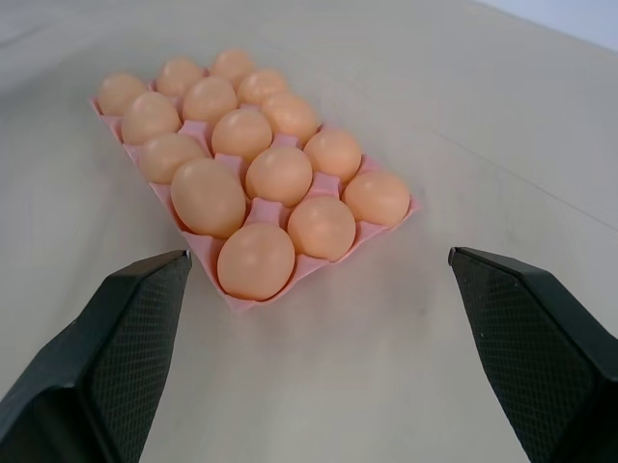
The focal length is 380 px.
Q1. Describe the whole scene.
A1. A pink tray full of light brown eggs, arranged in rows of three, sits on a plain pale grey surface. Two dark gripper fingers reach in from the lower left and lower right, spread apart with nothing held between them.

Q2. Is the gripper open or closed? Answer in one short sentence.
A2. The gripper is open.

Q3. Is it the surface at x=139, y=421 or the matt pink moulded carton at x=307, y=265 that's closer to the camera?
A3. The surface at x=139, y=421

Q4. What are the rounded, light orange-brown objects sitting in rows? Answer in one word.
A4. Eggs

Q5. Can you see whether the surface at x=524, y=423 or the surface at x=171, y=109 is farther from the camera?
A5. The surface at x=171, y=109

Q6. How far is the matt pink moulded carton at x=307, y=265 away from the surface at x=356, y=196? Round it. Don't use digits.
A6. Six centimetres

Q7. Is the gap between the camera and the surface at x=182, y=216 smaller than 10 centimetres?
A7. No

